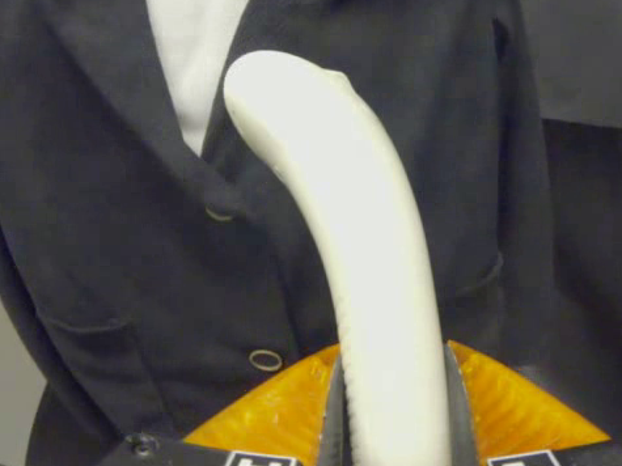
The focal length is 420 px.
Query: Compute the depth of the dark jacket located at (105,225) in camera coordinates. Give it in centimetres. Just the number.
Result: 22.5
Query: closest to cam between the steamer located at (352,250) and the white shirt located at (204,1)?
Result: steamer
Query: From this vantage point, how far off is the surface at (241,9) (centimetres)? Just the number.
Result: 20.3
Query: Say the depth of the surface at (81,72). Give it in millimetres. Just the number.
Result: 178
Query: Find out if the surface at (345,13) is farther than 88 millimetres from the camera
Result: Yep.
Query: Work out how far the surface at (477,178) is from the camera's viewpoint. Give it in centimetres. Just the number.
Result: 26.2
